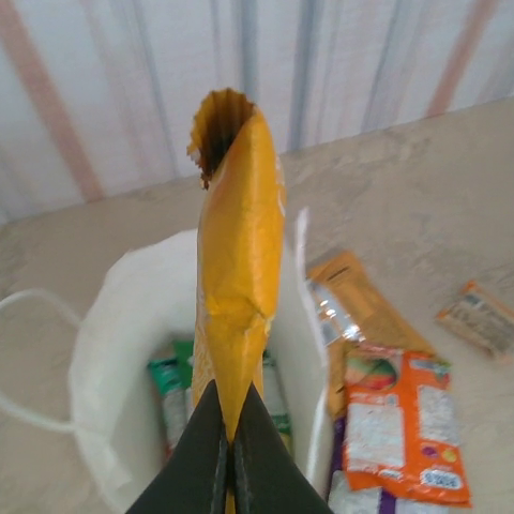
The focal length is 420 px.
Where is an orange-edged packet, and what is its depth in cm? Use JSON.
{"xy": [402, 449], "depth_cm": 44.9}
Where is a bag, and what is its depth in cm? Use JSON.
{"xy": [145, 305], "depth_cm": 40.9}
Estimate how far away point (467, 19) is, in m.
0.596
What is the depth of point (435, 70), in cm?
66.0
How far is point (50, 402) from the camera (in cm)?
53.4
